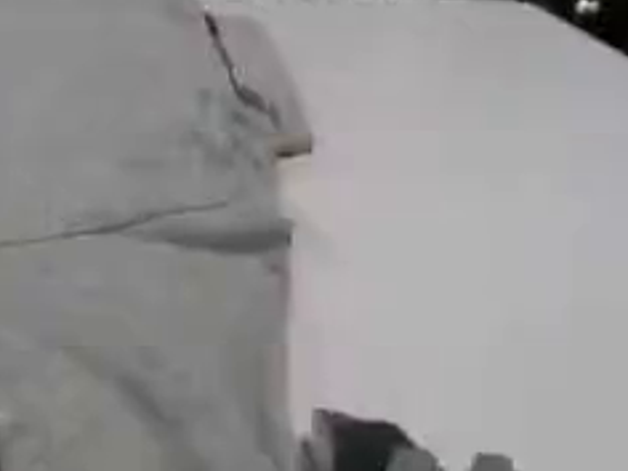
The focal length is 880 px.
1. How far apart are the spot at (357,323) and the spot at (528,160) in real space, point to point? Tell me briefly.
Roughly 184 millimetres in a straight line.
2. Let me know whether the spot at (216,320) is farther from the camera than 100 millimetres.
Yes.
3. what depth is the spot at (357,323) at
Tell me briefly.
Estimated at 300 millimetres.
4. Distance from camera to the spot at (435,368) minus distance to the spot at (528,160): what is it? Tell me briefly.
That's about -167 millimetres.
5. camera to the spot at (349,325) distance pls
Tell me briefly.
Somewhere near 298 millimetres.
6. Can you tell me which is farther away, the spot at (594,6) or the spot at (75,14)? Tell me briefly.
The spot at (594,6) is the more distant one.
